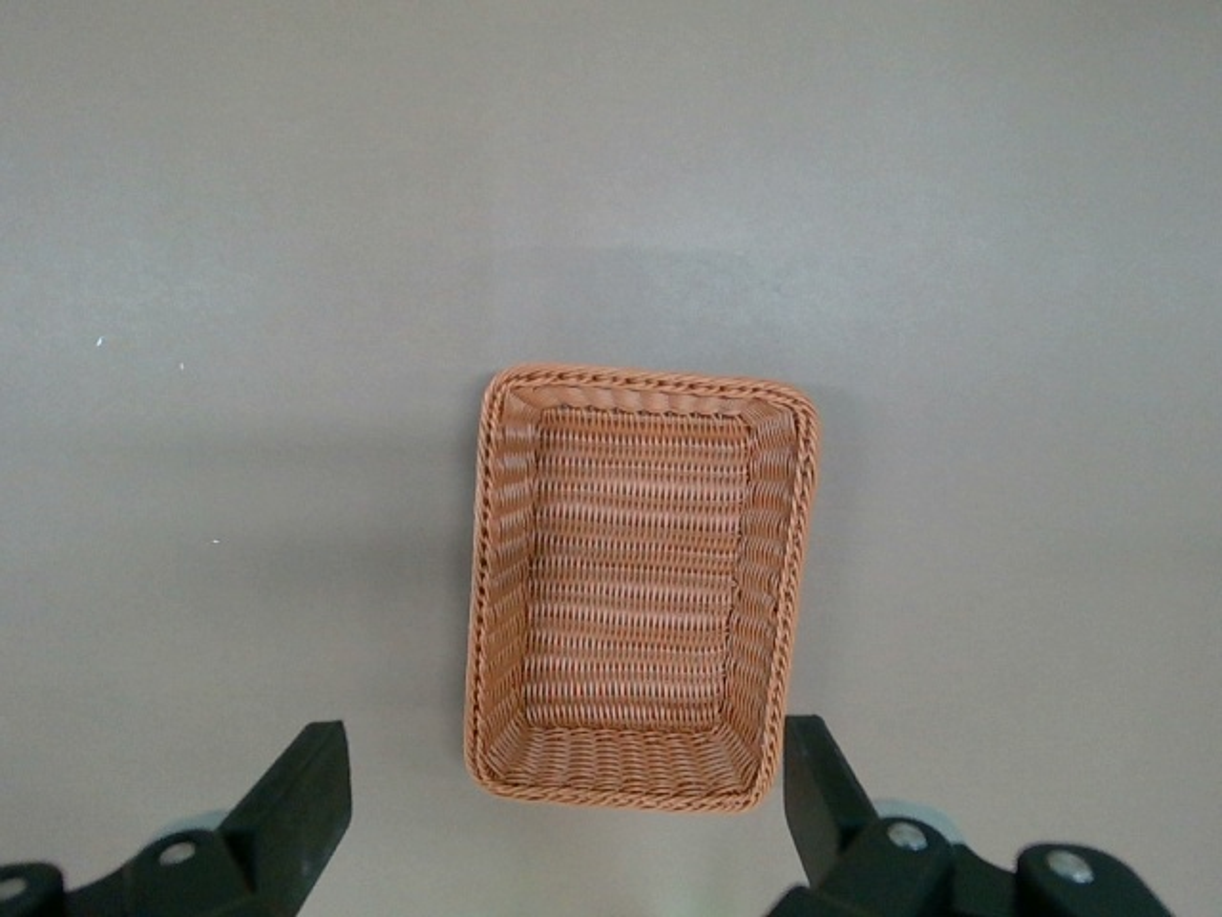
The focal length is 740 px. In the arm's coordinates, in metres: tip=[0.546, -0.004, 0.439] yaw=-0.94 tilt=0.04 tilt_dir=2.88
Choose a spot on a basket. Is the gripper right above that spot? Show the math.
Basket: pixel (642, 497)
Going straight down, the gripper lands at: (614, 459)
Error right in the picture ≈ 0.023 m
Error up in the picture ≈ -0.032 m
Picture right, in the arm's axes = (cos(yaw), sin(yaw)) = (cos(-0.94), sin(-0.94)) = (0.590, -0.808)
Picture up, in the arm's axes = (-sin(yaw), cos(yaw)) = (0.808, 0.590)
Move = error right × picture right + error up × picture up = 0.023 × (0.590, -0.808) + (-0.032) × (0.808, 0.590) = (-0.012, -0.037) m
Goal = tip + move = (0.546, -0.004) + (-0.012, -0.037) = (0.534, -0.041) m
Distance to move = √((-0.012)² + (-0.037)²) = 0.039 m
Lined up (within 0.02 m)? 0.039 ≥ 0.02, so no
